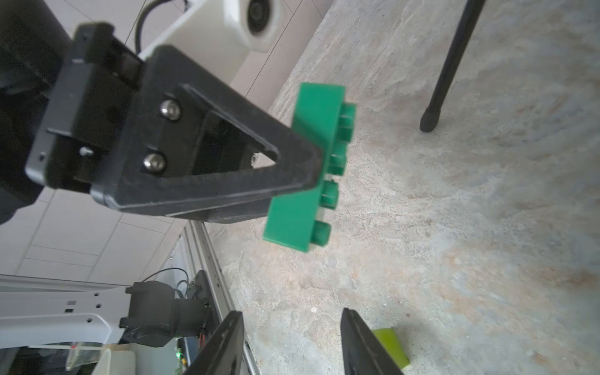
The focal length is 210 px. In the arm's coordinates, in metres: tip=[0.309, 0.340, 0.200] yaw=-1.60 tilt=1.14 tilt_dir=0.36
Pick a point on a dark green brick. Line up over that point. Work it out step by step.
Dark green brick: at (292, 221)
Spot straight below the gripper: (405, 326)
Gap right in the image ≈ 0.022 m (measured in the arm's xy plane; from this camera angle, the point appears left of the landing spot)
Gap up in the image ≈ 0.030 m
Image right, in the arm's axes = (cos(yaw), sin(yaw)) = (cos(-1.60), sin(-1.60)) = (-0.029, -1.000)
Image up, in the arm's axes = (-sin(yaw), cos(yaw)) = (1.000, -0.029)
Move = gap right * image right + gap up * image up = 0.022 * (-0.029, -1.000) + 0.030 * (1.000, -0.029) = (0.029, -0.023) m
New position = tip + move = (0.309, 0.340) + (0.029, -0.023) = (0.338, 0.317) m
Distance to move = sqrt(0.029^2 + (-0.023)^2) = 0.037 m
Already lined up (within 0.02 m)? 0.037 >= 0.02, so no
